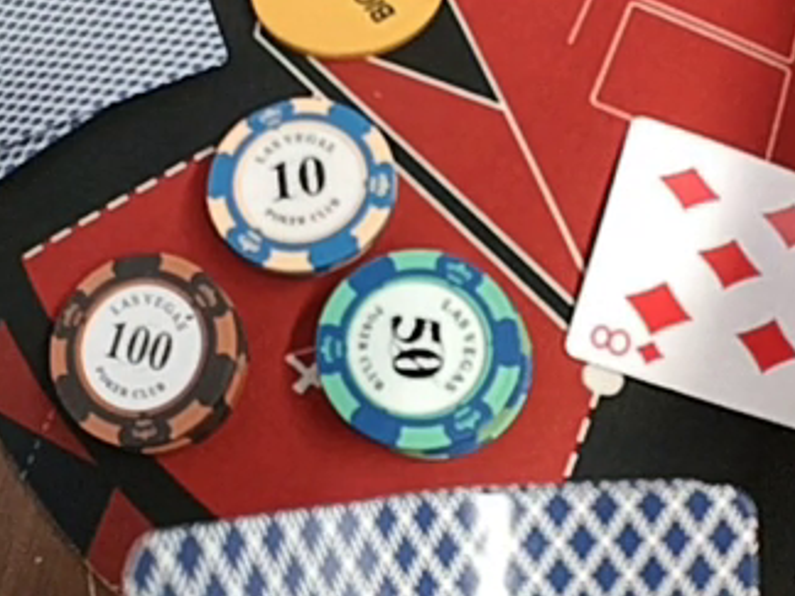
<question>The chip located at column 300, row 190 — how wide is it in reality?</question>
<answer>About 0.039 meters</answer>
